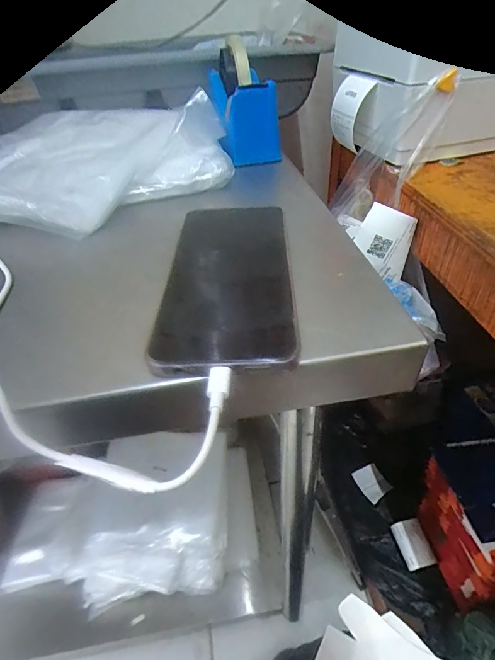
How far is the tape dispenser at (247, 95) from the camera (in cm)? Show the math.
Endpoints: (236, 36), (250, 166)
Actual span ≈ 14.7 cm
Apparent span = √((250 − 236)² + (166 − 36)²) = 131 px
Focal length ≈ 380 px
Distance from the camera = focal length × actual span ÷ apparent span = 380 × 14.7 ÷ 131 = 42.6 cm
